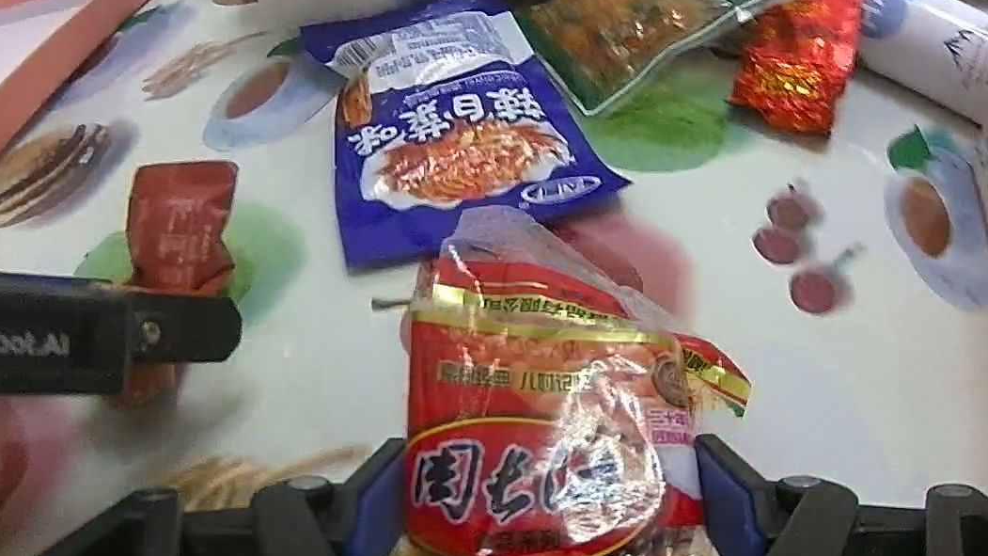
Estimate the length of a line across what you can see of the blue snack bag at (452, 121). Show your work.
Actual span ~ 11.0 cm
Edge pixels: (335, 149), (563, 96)
Apparent span = sqrt((563 - 335)**2 + (149 - 96)**2) = 234 px
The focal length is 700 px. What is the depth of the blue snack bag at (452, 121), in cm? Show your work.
Depth = focal length * actual span / apparent span = 700 * 11.0 / 234 = 32.9 cm
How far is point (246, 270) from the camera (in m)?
0.256
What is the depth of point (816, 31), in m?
0.323
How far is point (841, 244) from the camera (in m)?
0.268
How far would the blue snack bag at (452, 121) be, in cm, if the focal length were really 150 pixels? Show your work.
Depth = focal length * actual span / apparent span = 150 * 11.0 / 234 = 7.1 cm
